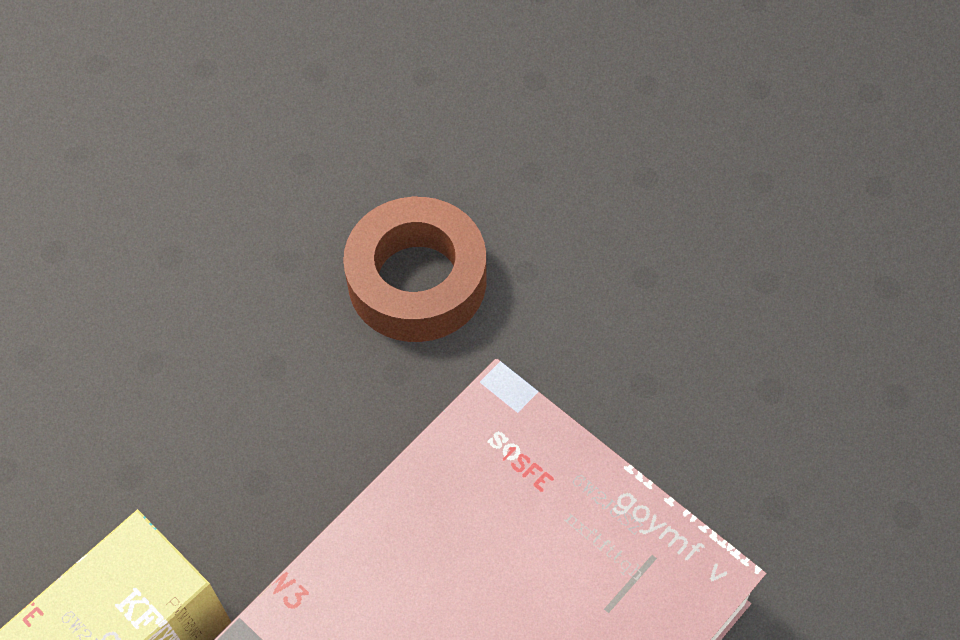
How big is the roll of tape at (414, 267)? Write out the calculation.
True size ≈ 5.9 cm
Endpoints: (412, 197), (417, 341)
Size in the image = √((417 - 412)² + (341 - 197)²) = 144 px
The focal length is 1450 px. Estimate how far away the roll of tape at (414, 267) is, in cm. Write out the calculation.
Distance = focal length · true size / size in the image = 1450 · 5.9 / 144 = 59.4 cm
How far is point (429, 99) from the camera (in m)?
0.63
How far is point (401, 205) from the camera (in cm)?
57.9
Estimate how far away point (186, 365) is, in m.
0.57
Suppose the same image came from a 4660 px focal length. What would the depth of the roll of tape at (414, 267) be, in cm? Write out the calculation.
Distance = focal length · true size / size in the image = 4660 · 5.9 / 144 = 190.9 cm
